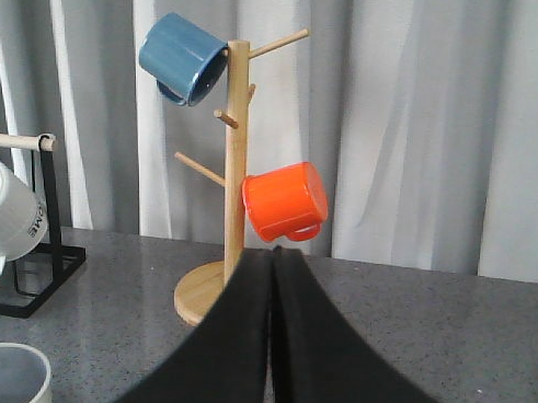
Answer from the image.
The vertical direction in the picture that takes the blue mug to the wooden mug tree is down.
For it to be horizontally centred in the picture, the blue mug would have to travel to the right.
